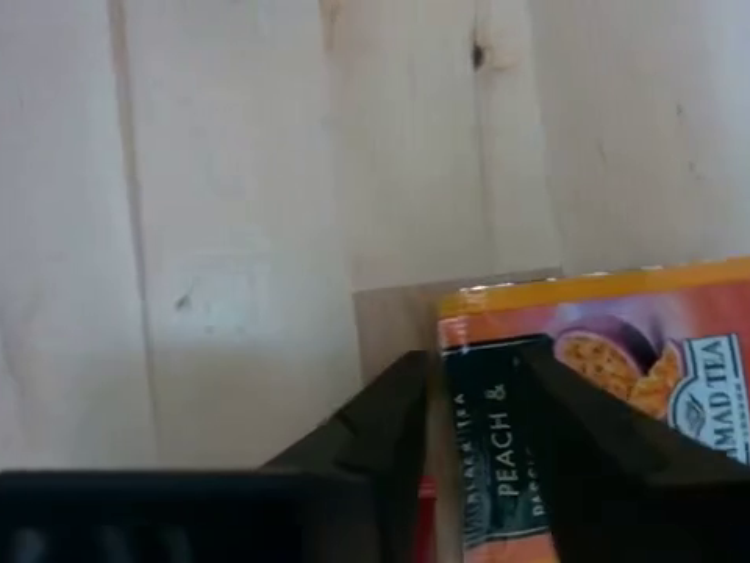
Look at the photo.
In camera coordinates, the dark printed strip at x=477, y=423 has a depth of 9.1 cm.
